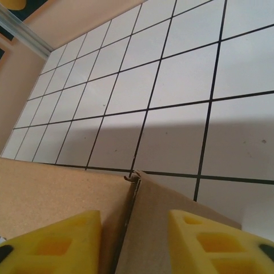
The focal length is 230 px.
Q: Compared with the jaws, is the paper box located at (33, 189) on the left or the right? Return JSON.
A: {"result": "left"}
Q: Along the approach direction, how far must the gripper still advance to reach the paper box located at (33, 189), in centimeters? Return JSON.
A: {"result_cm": 5.0}
